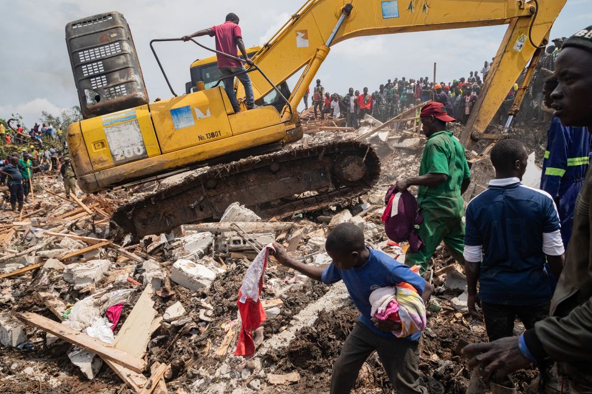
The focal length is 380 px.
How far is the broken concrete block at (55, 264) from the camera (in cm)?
610.7
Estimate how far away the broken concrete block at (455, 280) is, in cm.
442.2
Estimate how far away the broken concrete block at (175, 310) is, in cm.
456.6
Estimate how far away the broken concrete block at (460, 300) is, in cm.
408.6
